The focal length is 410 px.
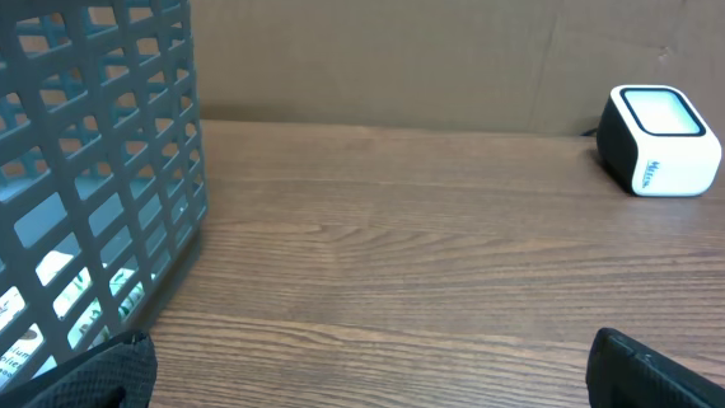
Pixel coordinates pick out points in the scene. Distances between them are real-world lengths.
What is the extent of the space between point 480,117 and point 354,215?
29.0 centimetres

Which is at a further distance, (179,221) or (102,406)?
(179,221)

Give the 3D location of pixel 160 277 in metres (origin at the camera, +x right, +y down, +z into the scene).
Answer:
(-0.141, 0.052, 0.288)

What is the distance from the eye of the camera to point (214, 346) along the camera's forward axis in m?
0.292

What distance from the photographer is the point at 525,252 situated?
0.379 metres

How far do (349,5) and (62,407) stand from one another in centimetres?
56.4

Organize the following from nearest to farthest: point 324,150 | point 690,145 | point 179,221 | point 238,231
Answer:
point 179,221
point 238,231
point 690,145
point 324,150

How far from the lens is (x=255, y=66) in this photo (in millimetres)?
607

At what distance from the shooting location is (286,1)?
1.813 feet

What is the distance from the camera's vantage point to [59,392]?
6.7cm

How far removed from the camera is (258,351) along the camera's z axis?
28.8 cm

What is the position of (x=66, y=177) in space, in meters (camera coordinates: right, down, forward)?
(-0.134, -0.012, 0.185)

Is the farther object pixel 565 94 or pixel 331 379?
pixel 565 94

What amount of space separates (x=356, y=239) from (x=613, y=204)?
0.286 meters

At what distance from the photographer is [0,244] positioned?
15.6cm

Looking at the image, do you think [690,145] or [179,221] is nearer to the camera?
[179,221]

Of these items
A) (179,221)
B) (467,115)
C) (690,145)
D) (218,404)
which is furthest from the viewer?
(467,115)

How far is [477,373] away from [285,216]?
238 millimetres

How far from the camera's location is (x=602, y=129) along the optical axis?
511mm

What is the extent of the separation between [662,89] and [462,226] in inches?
12.32

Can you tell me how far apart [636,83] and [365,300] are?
0.494 meters

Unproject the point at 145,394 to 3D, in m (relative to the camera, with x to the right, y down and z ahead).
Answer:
(-0.049, 0.043, 0.092)

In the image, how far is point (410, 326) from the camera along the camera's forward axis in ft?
1.010
